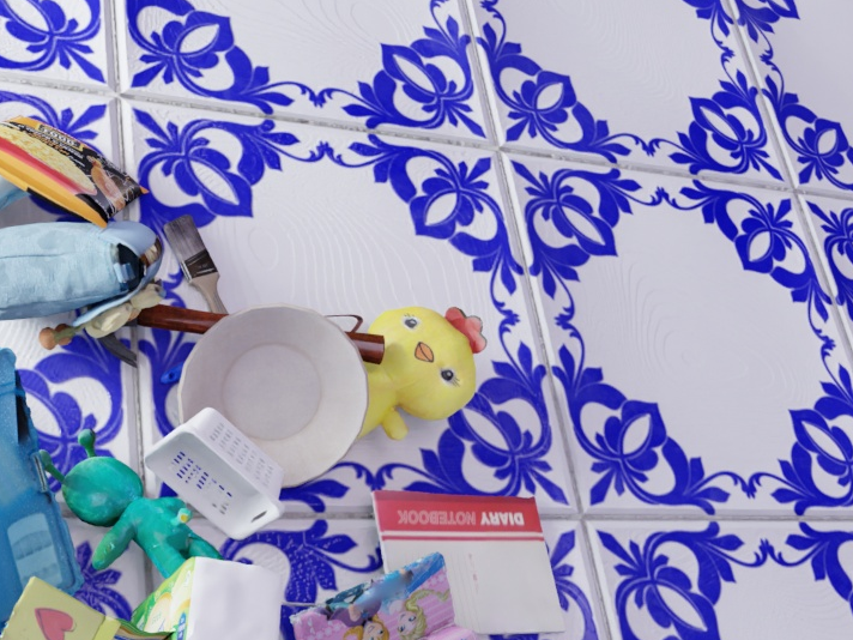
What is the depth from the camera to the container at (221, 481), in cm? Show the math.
Edge pixels: (174, 428), (276, 519)
Actual size across the view ≈ 13.0 cm
Size in pixels = √((276 - 174)² + (519 - 428)²) = 137 px
Focal length ≈ 1100 px
Distance = focal length · actual size / size in pixels = 1100 · 13.0 / 137 = 104.4 cm
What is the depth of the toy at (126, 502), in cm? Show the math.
Edge pixels: (89, 428), (164, 577)
Actual size across the view ≈ 15.2 cm
Size in pixels = √((164 - 89)² + (577 - 428)²) = 167 px
Distance = focal length · actual size / size in pixels = 1100 · 15.2 / 167 = 100.1 cm
